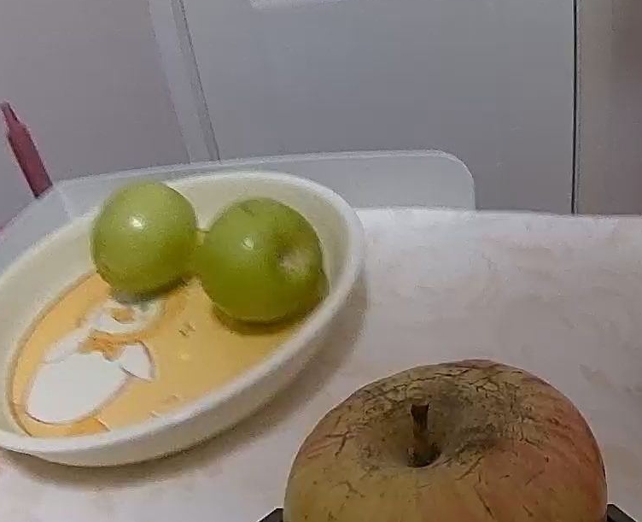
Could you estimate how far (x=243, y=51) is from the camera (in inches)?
48.46

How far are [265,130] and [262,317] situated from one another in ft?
3.62

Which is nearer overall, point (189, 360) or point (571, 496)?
point (571, 496)

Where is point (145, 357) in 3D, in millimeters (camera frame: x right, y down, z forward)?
(-78, 40, 273)

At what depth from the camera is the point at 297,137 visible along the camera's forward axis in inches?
51.36

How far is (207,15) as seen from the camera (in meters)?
1.21

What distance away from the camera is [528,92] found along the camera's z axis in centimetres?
110.4

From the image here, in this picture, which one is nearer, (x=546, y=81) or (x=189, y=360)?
(x=189, y=360)

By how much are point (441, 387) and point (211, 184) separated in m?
0.25

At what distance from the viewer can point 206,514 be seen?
0.20 meters

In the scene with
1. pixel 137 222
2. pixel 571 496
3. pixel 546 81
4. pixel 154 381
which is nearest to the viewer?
pixel 571 496

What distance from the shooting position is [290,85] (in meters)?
1.25

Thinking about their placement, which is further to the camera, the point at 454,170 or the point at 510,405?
the point at 454,170

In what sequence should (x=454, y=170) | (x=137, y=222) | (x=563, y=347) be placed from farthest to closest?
(x=454, y=170) → (x=137, y=222) → (x=563, y=347)

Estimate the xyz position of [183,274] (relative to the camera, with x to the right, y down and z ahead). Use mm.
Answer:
(-67, 5, 304)

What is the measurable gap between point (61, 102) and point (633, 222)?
0.97 metres

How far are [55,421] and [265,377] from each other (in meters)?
0.11

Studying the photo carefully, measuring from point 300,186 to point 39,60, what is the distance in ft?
2.73

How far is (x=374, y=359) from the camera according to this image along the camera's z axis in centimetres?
24.9

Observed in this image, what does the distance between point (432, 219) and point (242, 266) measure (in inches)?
4.64

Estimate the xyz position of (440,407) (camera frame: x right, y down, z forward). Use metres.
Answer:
(0.023, 0.029, 0.121)

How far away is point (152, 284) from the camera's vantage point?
0.975 feet

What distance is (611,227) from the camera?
0.29 metres
